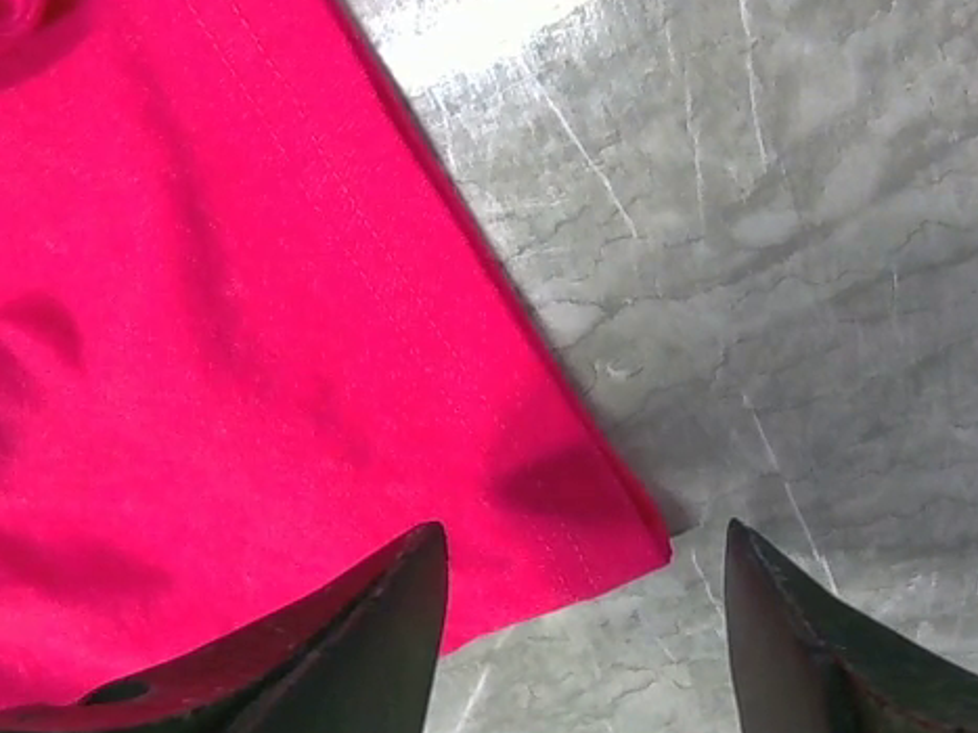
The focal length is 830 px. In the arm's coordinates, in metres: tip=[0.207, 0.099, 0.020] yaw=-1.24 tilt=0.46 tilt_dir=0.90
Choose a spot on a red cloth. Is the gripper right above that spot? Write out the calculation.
Red cloth: pixel (233, 350)
Where the gripper would land: (594, 521)
Error right in the image ≈ -0.072 m
Error up in the image ≈ 0.027 m
Image right, in the arm's axes = (cos(yaw), sin(yaw)) = (cos(-1.24), sin(-1.24)) = (0.325, -0.946)
Image up, in the arm's axes = (-sin(yaw), cos(yaw)) = (0.946, 0.325)
Move = error right * image right + error up * image up = -0.072 * (0.325, -0.946) + 0.027 * (0.946, 0.325) = (0.002, 0.077) m
Target = tip + move = (0.207, 0.099) + (0.002, 0.077) = (0.209, 0.176) m
Distance to move = sqrt(0.002^2 + 0.077^2) = 0.077 m
Lined up (within 0.02 m)? 0.077 >= 0.02, so no
